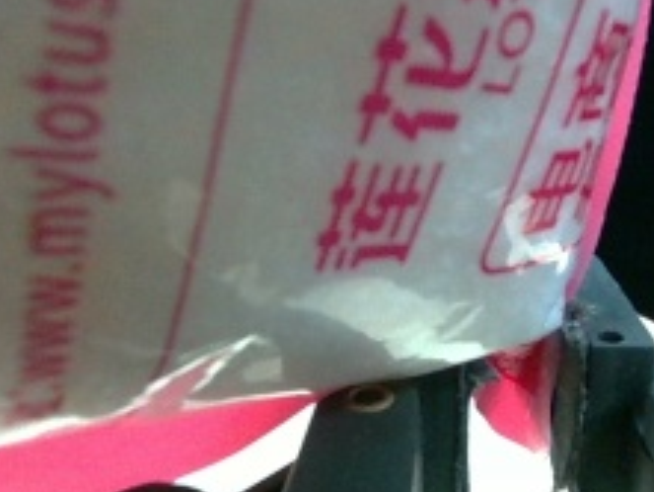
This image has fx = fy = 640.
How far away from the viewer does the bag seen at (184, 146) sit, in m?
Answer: 0.047
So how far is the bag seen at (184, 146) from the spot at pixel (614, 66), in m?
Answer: 0.040
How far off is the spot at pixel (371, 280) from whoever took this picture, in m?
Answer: 0.061
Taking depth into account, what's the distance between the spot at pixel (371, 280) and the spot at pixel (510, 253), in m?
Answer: 0.016
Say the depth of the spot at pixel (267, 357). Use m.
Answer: 0.063
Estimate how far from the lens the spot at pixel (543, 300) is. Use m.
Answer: 0.072
